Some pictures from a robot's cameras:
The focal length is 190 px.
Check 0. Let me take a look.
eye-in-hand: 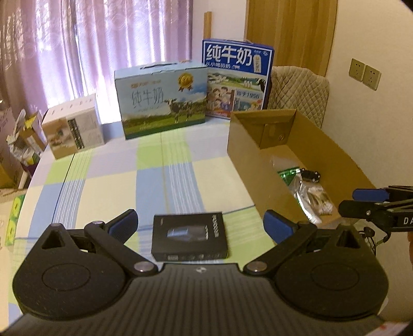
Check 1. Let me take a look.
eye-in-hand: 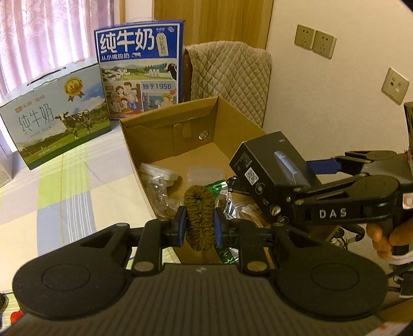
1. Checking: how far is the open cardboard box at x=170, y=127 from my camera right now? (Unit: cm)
38.3
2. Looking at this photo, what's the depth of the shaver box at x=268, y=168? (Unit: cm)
19.9
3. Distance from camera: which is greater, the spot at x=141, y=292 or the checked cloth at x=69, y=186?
checked cloth at x=69, y=186
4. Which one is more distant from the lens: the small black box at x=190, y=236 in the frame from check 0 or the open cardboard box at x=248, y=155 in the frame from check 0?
open cardboard box
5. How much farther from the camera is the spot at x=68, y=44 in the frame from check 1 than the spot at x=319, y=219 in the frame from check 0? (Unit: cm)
50.1
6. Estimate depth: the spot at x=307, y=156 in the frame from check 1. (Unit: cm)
76.1
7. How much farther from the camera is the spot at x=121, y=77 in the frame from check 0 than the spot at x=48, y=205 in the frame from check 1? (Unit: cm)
13.2
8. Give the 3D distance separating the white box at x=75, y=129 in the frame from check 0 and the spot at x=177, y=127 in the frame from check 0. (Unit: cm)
33.4
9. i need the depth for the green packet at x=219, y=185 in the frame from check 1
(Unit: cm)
34.6
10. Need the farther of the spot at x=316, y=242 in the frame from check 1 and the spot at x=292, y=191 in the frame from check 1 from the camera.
spot at x=292, y=191 in the frame from check 1
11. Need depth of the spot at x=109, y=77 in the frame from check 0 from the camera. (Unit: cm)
125.1
